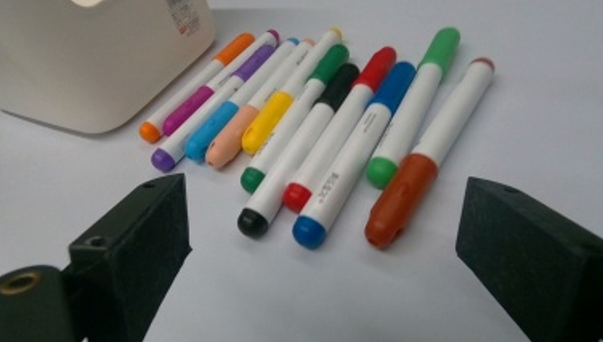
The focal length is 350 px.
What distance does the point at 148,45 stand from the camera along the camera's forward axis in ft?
0.890

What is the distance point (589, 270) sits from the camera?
0.207ft

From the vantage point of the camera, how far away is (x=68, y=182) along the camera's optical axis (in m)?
0.249

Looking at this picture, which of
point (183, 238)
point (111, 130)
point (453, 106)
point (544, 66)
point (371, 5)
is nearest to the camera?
point (183, 238)

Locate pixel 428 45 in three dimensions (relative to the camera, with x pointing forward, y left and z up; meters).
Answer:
(0.255, -0.092, 0.091)

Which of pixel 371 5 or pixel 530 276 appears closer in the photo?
pixel 530 276

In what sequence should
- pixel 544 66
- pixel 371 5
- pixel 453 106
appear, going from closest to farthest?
pixel 453 106, pixel 544 66, pixel 371 5

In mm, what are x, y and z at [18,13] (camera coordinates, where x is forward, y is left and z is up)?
(200, 169, 94)

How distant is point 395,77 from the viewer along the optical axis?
0.708ft

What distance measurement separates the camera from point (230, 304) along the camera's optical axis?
0.515ft

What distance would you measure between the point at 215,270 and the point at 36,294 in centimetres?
12.2

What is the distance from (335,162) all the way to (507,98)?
4.24 inches

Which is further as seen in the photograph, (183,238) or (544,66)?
(544,66)

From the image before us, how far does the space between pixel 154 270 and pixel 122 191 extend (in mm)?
174

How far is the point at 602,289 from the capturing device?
6.5cm

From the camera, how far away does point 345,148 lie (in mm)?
185

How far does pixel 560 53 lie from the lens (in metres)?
0.215

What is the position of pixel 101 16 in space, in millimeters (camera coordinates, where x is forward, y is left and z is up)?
(234, 139, 107)

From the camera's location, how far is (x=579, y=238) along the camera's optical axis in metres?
0.068

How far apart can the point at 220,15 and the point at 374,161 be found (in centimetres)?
31.3

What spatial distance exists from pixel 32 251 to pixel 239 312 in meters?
0.151

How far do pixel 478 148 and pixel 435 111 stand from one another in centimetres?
3.6

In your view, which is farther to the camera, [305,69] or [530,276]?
[305,69]
